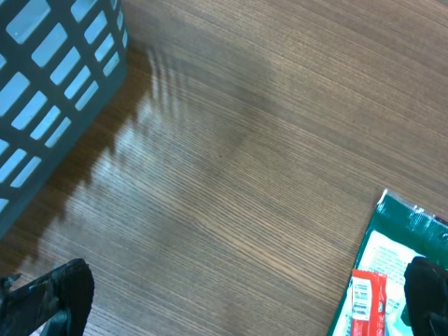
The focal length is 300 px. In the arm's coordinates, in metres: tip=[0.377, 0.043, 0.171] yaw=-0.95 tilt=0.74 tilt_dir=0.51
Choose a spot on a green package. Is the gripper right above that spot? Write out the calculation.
Green package: pixel (409, 233)
Going straight down, the gripper lands at: (227, 262)
Error right in the picture ≈ 0.175 m
Error up in the picture ≈ 0.028 m
Picture right, in the arm's axes = (cos(yaw), sin(yaw)) = (cos(-0.95), sin(-0.95)) = (0.582, -0.813)
Picture up, in the arm's axes = (-sin(yaw), cos(yaw)) = (0.813, 0.582)
Move = error right · picture right + error up · picture up = 0.175 · (0.582, -0.813) + 0.028 · (0.813, 0.582) = (0.125, -0.126) m
New position = tip + move = (0.377, 0.043) + (0.125, -0.126) = (0.502, -0.083) m
Distance to move = √(0.125² + (-0.126)²) = 0.177 m
Lined up (within 0.02 m)? 0.177 ≥ 0.02, so no
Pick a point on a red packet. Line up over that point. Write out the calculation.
Red packet: pixel (369, 281)
Going straight down, the gripper lands at: (227, 262)
Error right in the picture ≈ 0.130 m
Error up in the picture ≈ -0.016 m
Picture right, in the arm's axes = (cos(yaw), sin(yaw)) = (cos(-0.95), sin(-0.95)) = (0.582, -0.813)
Picture up, in the arm's axes = (-sin(yaw), cos(yaw)) = (0.813, 0.582)
Move = error right · picture right + error up · picture up = 0.130 · (0.582, -0.813) + (-0.016) · (0.813, 0.582) = (0.063, -0.115) m
New position = tip + move = (0.377, 0.043) + (0.063, -0.115) = (0.440, -0.072) m
Distance to move = √(0.063² + (-0.115)²) = 0.131 m
Lined up already (within 0.02 m)? 0.131 ≥ 0.02, so no
